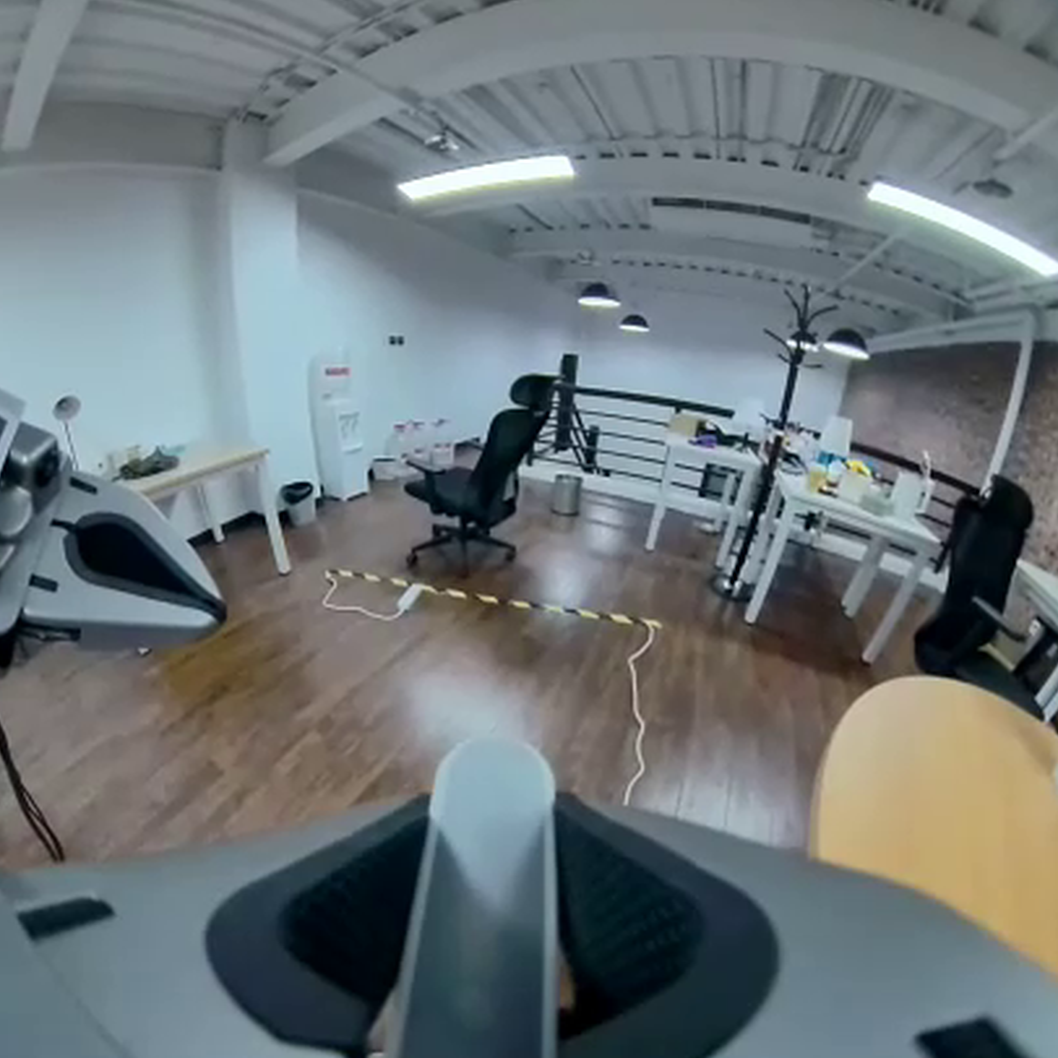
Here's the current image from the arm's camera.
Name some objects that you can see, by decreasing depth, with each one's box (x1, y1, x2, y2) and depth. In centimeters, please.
black trash bin: [279, 482, 315, 526], 268.2 cm
white desk: [646, 433, 761, 568], 228.9 cm
black office chair: [404, 407, 545, 573], 197.0 cm
white desk: [122, 446, 292, 573], 161.0 cm

